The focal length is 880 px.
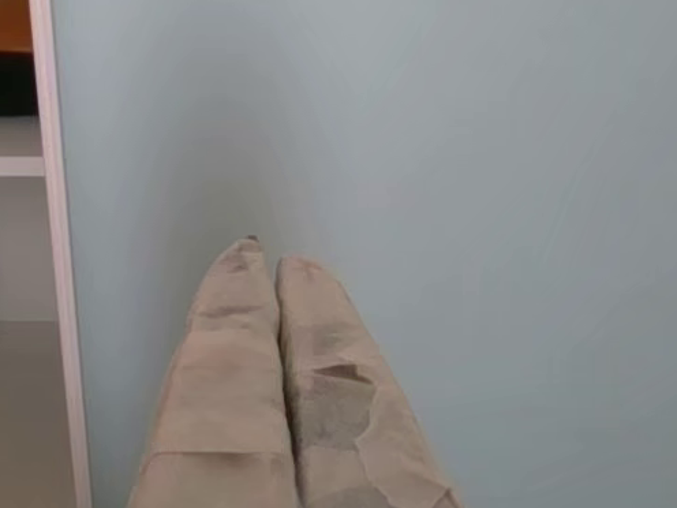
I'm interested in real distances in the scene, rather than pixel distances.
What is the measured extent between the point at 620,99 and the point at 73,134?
1.309ft

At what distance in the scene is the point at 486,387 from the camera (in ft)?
2.57

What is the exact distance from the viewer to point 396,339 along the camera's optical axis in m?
0.74

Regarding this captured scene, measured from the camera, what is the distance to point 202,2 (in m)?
0.60

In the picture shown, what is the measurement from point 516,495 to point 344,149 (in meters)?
0.39

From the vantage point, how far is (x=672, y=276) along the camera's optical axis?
764mm

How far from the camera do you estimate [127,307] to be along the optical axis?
689mm

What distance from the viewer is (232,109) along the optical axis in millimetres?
638

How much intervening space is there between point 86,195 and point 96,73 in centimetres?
9.3

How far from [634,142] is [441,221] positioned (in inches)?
5.92

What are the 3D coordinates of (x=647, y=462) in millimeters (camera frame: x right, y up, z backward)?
(281, -195, -852)

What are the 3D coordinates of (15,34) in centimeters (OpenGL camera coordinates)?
(-26.7, 18.2, -70.4)

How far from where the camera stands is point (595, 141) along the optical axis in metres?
0.70

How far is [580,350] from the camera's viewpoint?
0.78m

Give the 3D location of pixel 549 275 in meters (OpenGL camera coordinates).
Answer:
(0.165, -0.019, -0.744)

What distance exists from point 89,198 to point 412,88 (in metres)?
0.25

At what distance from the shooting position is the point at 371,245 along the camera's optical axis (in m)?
0.70
